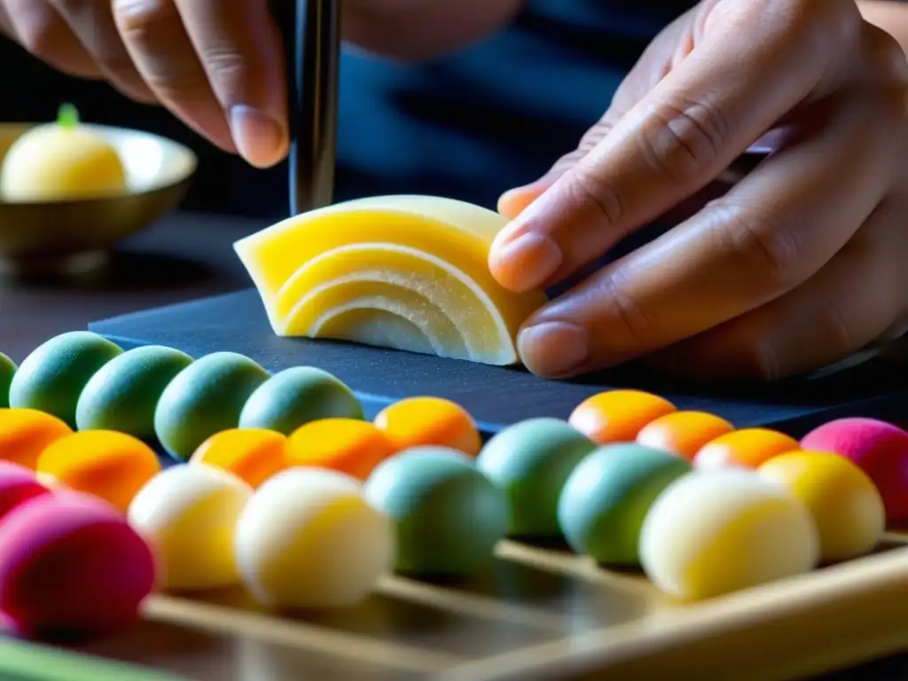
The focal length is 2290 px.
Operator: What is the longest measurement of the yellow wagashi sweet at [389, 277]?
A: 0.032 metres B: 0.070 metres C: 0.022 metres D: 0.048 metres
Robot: B
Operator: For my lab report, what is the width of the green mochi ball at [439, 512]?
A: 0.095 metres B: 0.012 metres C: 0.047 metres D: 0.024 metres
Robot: D
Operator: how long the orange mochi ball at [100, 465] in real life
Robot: 0.021 metres
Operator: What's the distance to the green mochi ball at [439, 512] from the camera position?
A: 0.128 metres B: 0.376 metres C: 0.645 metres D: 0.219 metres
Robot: B
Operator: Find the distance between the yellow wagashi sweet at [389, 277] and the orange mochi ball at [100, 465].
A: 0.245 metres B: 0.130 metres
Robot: B
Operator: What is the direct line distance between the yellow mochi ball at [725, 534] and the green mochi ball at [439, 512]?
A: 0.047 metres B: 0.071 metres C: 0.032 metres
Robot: A
